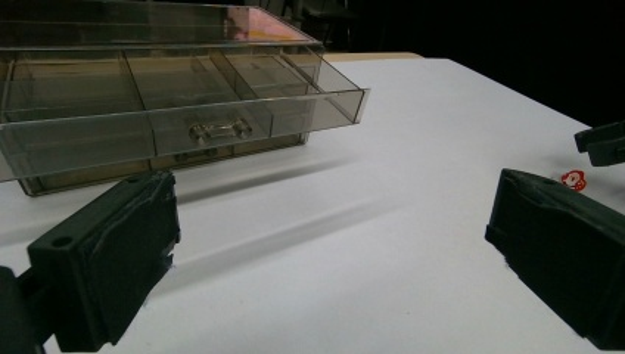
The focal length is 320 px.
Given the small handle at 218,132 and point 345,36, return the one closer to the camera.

The small handle at 218,132

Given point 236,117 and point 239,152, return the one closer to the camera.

Point 236,117

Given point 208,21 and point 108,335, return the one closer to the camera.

Point 108,335

